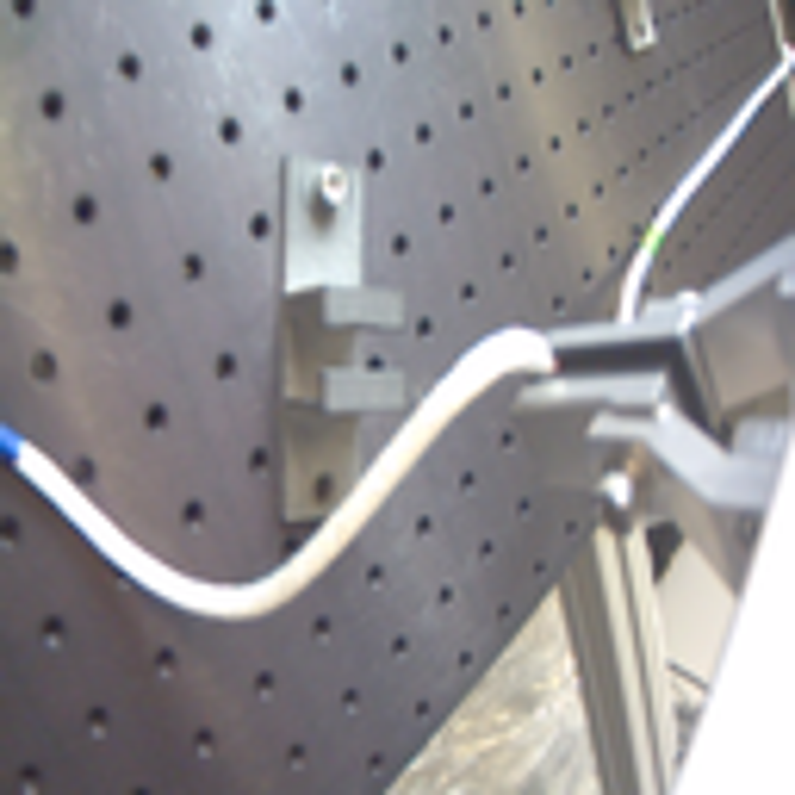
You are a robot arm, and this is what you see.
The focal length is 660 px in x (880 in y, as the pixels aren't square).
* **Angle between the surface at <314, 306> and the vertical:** 3 degrees
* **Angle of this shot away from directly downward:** 37 degrees
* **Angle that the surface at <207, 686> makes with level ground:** 0 degrees
